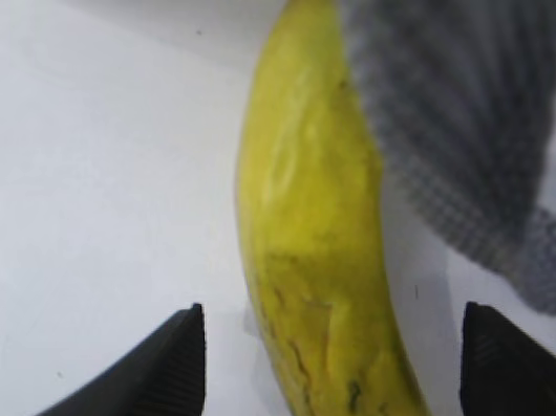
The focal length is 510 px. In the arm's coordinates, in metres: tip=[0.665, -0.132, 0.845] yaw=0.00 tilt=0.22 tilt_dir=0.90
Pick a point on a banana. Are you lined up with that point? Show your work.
Banana: pixel (314, 282)
Spot straight below the gripper: (333, 340)
Offset right in the picture: about -0.004 m
Offset up in the picture: about 0.015 m
Picture right, in the arm's axes = (cos(yaw), sin(yaw)) = (cos(0.00), sin(0.00)) = (1.000, 0.000)
Picture up, in the arm's axes = (-sin(yaw), cos(yaw)) = (0.000, 1.000)
Move = offset right * picture right + offset up * picture up = -0.004 * (1.000, 0.000) + 0.015 * (0.000, 1.000) = (-0.004, 0.015) m
New position = tip + move = (0.665, -0.132) + (-0.004, 0.015) = (0.661, -0.117) m
Length of the move = sqrt((-0.004)^2 + 0.015^2) = 0.016 m
Lined up (within 0.02 m)? 0.016 < 0.02, so yes
